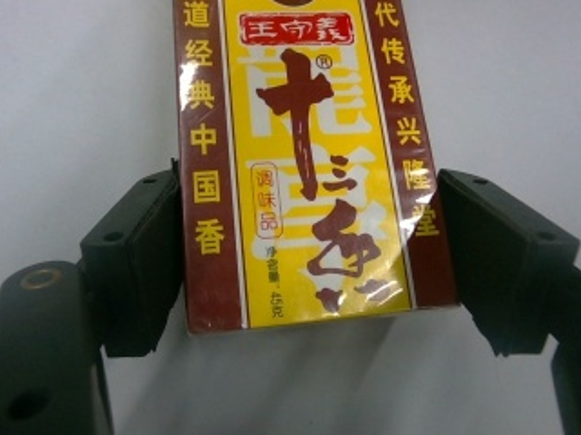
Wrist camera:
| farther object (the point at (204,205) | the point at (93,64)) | the point at (93,64) |
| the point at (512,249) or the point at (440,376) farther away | the point at (440,376) |
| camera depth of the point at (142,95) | 4.4 inches |
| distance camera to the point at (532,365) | 4.3 inches |
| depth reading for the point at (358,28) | 3.6 inches |
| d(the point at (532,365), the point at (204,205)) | 4.0 inches |
